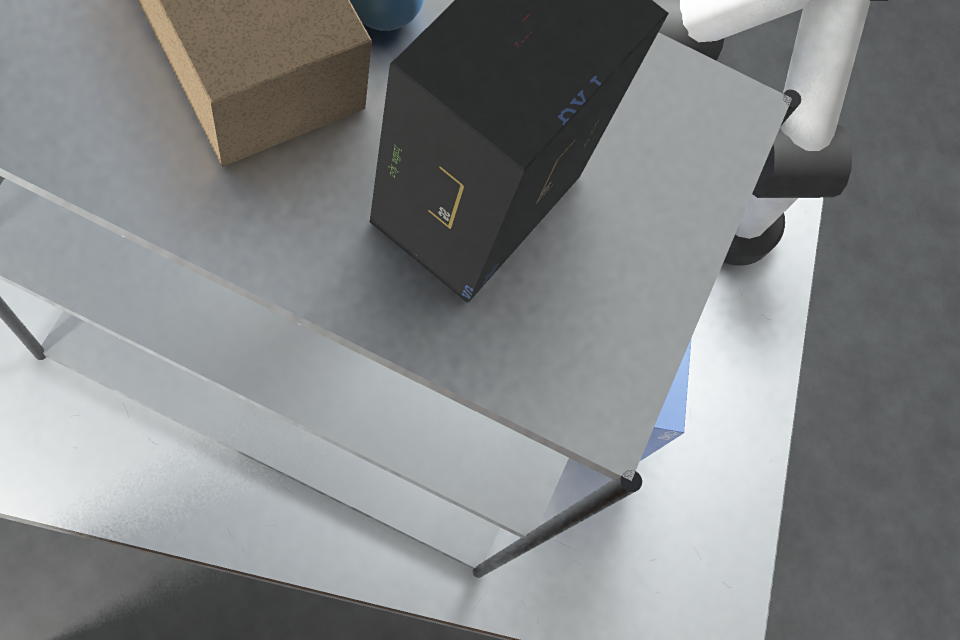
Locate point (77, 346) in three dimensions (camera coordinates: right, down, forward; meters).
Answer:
(-0.380, 0.025, 1.047)

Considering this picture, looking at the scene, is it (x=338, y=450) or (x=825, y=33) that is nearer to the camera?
(x=825, y=33)

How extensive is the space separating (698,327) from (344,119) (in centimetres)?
65.8

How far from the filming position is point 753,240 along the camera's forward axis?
3.802 feet

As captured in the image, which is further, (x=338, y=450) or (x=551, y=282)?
(x=338, y=450)

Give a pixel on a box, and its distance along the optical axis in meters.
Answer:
(498,123), 0.418 meters

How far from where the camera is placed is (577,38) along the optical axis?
0.434 m

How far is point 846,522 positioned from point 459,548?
100.8cm

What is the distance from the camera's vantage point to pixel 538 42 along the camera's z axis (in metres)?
0.431

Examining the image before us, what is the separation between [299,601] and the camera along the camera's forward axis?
5.461 feet

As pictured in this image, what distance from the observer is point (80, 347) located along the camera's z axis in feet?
3.435

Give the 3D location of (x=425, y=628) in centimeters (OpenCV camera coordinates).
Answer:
(-8.3, 46.7, 167.9)

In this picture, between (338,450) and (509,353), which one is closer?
(509,353)

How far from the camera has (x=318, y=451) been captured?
1.050m

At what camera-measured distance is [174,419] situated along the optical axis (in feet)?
3.425

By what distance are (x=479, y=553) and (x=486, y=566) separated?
0.074m

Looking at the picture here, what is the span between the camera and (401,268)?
1.850ft

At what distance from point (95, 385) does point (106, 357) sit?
2.9cm
